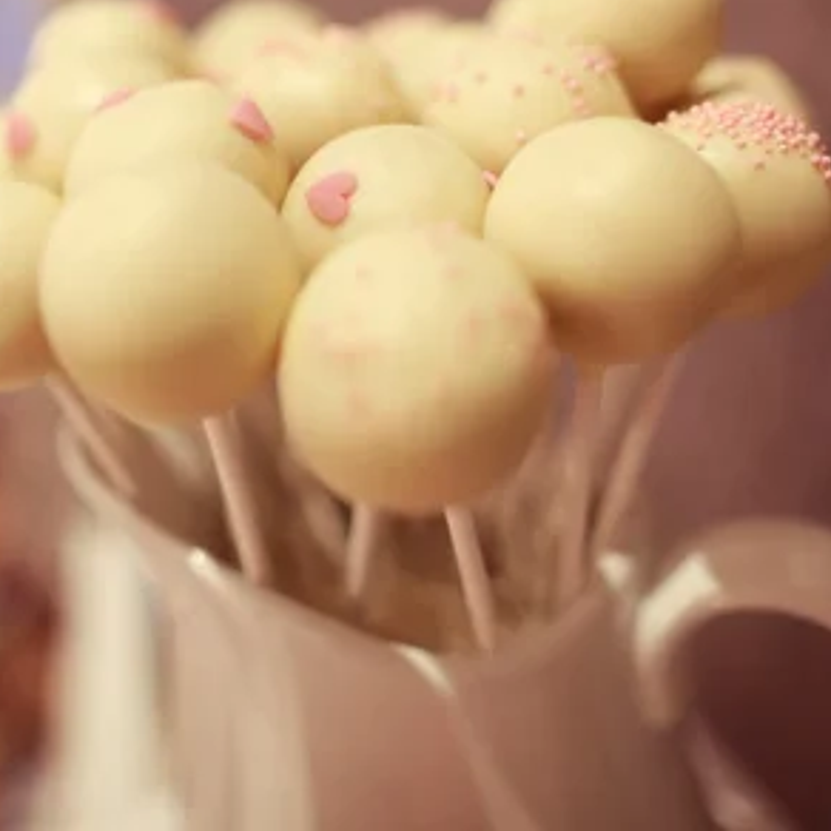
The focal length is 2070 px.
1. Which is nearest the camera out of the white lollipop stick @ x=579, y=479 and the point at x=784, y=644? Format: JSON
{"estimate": "white lollipop stick @ x=579, y=479"}
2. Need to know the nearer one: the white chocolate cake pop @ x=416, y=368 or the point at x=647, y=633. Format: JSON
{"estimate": "white chocolate cake pop @ x=416, y=368"}
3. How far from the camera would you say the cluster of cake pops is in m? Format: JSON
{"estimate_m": 0.307}
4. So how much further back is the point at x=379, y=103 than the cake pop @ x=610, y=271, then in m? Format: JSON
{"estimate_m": 0.048}
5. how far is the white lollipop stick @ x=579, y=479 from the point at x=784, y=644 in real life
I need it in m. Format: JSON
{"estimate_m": 0.160}
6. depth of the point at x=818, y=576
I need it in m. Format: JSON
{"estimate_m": 0.349}
